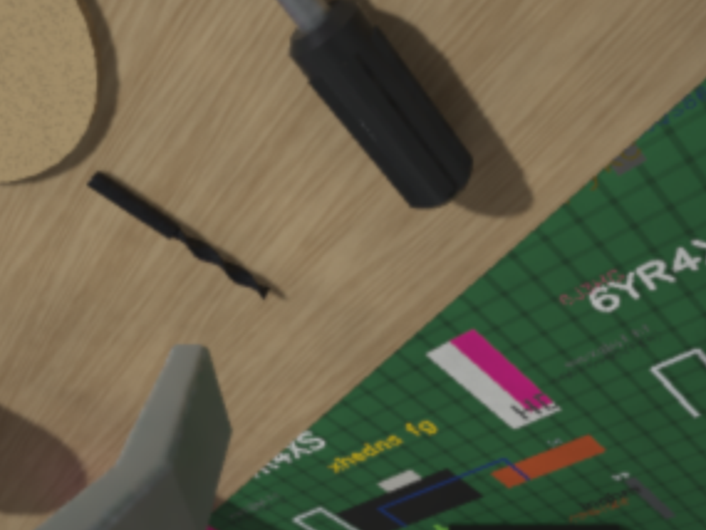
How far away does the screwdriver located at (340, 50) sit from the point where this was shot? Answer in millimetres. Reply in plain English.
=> It's about 168 mm away.
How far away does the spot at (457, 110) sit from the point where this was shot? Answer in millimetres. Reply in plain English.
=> It's about 200 mm away.
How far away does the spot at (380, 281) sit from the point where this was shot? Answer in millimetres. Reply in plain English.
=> It's about 250 mm away.
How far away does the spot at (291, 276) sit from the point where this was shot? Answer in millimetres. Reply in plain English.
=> It's about 253 mm away.
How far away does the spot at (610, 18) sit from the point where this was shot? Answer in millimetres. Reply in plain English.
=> It's about 175 mm away.
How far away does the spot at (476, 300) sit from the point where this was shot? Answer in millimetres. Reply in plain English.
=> It's about 252 mm away.
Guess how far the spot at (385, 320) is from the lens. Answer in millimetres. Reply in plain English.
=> Roughly 263 mm.
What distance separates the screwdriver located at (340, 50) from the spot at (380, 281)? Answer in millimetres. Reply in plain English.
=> Looks like 101 mm.
